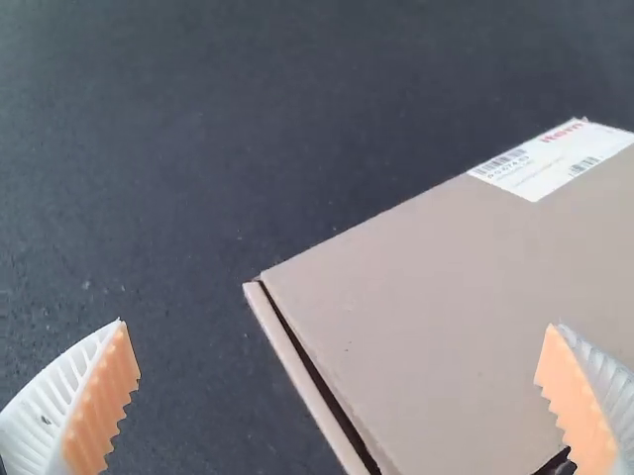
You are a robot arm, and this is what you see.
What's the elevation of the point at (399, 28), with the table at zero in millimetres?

0 millimetres

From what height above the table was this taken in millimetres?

282 millimetres

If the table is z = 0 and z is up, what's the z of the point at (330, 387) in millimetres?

95 millimetres

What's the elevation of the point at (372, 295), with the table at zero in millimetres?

95 millimetres

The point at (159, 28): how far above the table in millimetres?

0 millimetres

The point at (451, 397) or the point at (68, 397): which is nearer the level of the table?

the point at (451, 397)

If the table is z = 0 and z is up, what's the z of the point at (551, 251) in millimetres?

100 millimetres

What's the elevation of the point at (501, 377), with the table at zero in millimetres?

104 millimetres

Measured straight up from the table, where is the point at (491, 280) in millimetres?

99 millimetres

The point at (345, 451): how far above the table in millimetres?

92 millimetres

